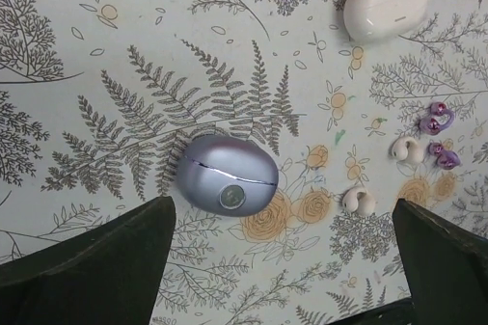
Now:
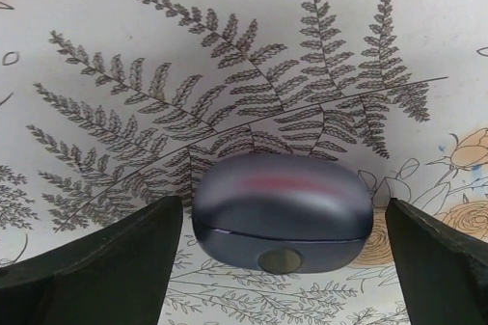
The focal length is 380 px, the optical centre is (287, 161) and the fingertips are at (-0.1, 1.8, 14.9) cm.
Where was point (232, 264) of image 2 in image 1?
[200, 202]
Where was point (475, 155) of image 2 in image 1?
[316, 160]
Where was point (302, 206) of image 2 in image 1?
[249, 161]
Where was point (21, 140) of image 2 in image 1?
[68, 105]
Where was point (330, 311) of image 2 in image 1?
[228, 289]
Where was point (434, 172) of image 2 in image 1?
[298, 168]
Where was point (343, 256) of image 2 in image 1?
[264, 197]
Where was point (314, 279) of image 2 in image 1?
[224, 252]
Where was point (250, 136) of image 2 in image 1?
[213, 129]
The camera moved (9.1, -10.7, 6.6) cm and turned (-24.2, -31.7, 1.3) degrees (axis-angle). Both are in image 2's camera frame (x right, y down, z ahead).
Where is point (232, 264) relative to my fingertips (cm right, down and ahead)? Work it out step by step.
In image 1: (200, 202)
Lens distortion: small
Corrected for the turn = (200, 202) rotated by (24.2, 31.7, -1.3) degrees = (420, 31)
Parallax in y = 31 − 264 = -233 px
Pixels from centre = 31 − 161 = -130 px
Depth = (focal length × move down − pixels from centre × move ahead) / parallax = (380 × (-10.7) − (-130) × 6.6) / (-233) = (-4066 − (-858)) / (-233) = -3208 / (-233) = 13.8 cm
Right of the camera = (x − centre x) × depth / focal length = (232 − 287) × 13.8 / 380 = -2.0 cm
Down from the camera = (y − centre y) × depth / focal length = (264 − 161) × 13.8 / 380 = 3.7 cm
From the fingertips = (right, down, depth) − fingertips = (-2.0, 3.7, 13.8) − (-0.1, 1.8, 14.9) = (-1.9, 1.9, -1.1) cm
If I closed now, would that point be between the fingertips? yes
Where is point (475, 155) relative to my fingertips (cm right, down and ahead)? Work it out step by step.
In image 1: (316, 160)
Lens distortion: small
Corrected for the turn = (316, 160) rotated by (24.2, 31.7, -1.3) degrees = (585, -43)
Parallax in y = -43 − 155 = -198 px
Pixels from centre = -43 − 161 = -204 px
Depth = (focal length × move down − pixels from centre × move ahead) / parallax = (380 × (-10.7) − (-204) × 6.6) / (-198) = (-4066 − (-1346.4)) / (-198) = -2719.6 / (-198) = 13.7 cm
Right of the camera = (x − centre x) × depth / focal length = (475 − 287) × 13.7 / 380 = 6.8 cm
Down from the camera = (y − centre y) × depth / focal length = (155 − 161) × 13.7 / 380 = -0.2 cm
From the fingertips = (right, down, depth) − fingertips = (6.8, -0.2, 13.7) − (-0.1, 1.8, 14.9) = (6.9, -2.0, -1.2) cm
If I closed now, would that point be between the fingertips? no
